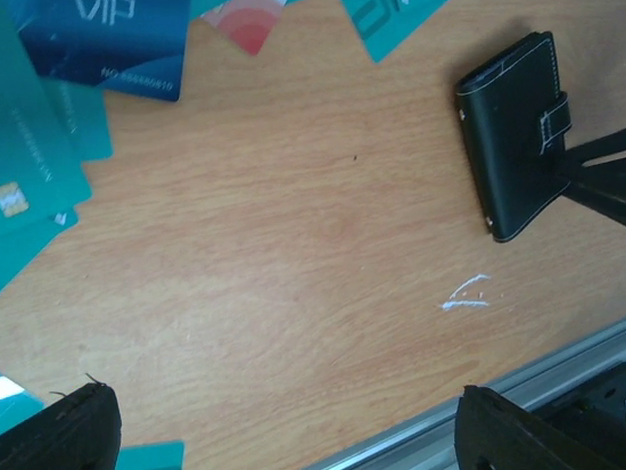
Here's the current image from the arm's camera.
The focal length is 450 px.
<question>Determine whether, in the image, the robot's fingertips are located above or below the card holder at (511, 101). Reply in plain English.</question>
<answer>In the image, the robot's fingertips are below the card holder at (511, 101).</answer>
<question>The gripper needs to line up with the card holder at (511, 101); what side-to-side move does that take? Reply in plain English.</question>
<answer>From here, 12.5 cm to the right.</answer>
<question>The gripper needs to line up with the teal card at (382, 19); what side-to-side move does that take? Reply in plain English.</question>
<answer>From here, 4.6 cm to the right.</answer>
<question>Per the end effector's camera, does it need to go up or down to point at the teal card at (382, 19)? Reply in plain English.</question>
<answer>Up, in its own frame.</answer>
